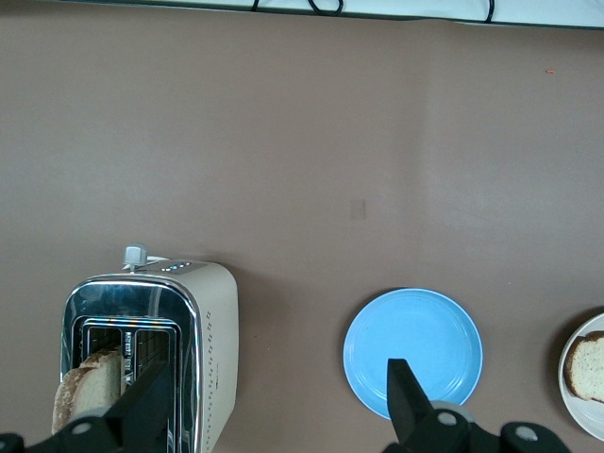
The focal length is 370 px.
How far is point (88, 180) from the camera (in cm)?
56.6
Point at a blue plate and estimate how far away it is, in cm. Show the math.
Pixel: (412, 344)
Opposite edges: (343, 364), (479, 336)
Size in the image = sqrt((479 - 343)^2 + (364 - 336)^2) = 139 px
Physical size ≈ 19.9 cm
Depth = focal length * physical size / size in the image = 370 * 19.9 / 139 = 53.0 cm
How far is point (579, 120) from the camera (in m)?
0.53
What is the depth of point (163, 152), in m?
0.56
